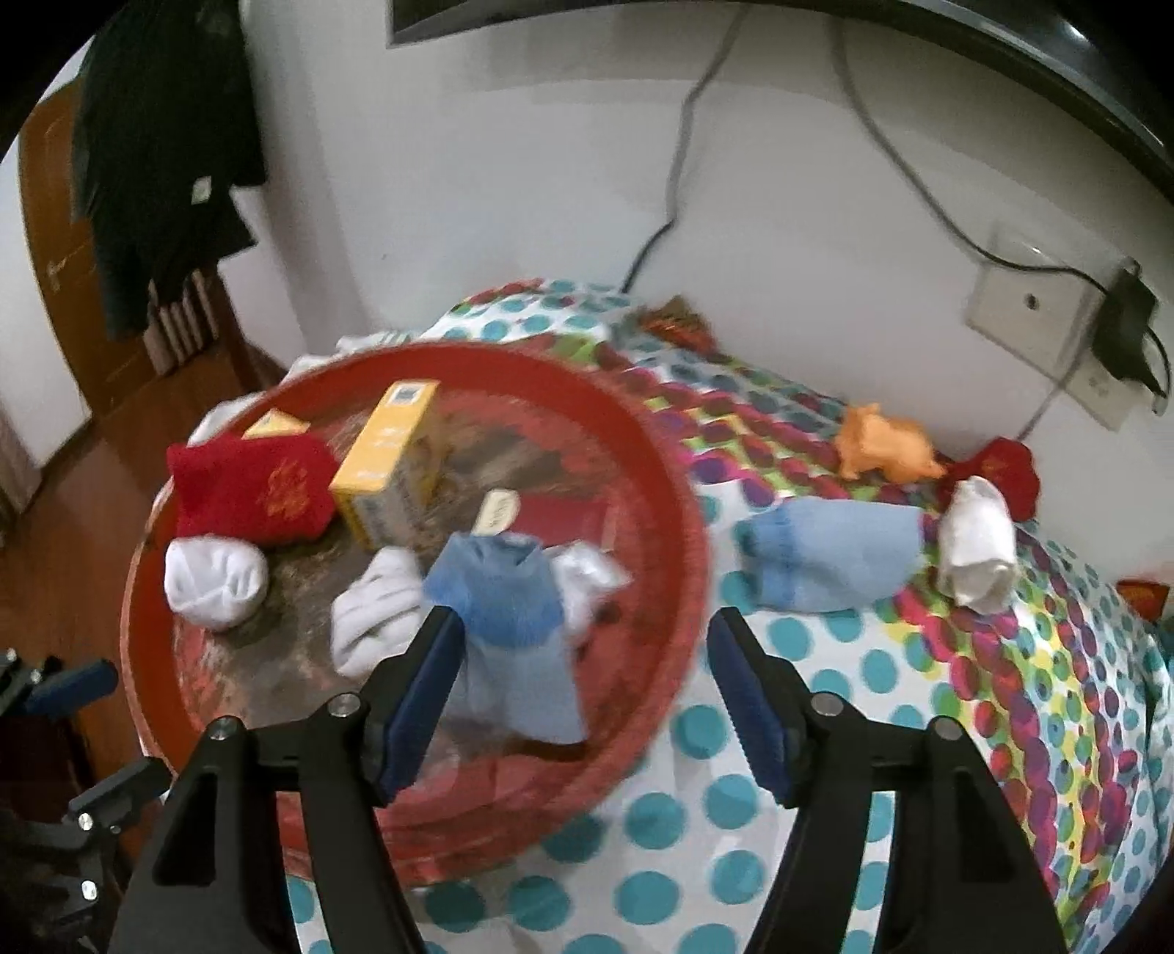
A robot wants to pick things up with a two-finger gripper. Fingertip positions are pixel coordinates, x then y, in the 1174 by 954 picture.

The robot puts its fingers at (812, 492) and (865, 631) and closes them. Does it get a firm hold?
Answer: Yes

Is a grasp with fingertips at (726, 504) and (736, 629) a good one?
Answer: No

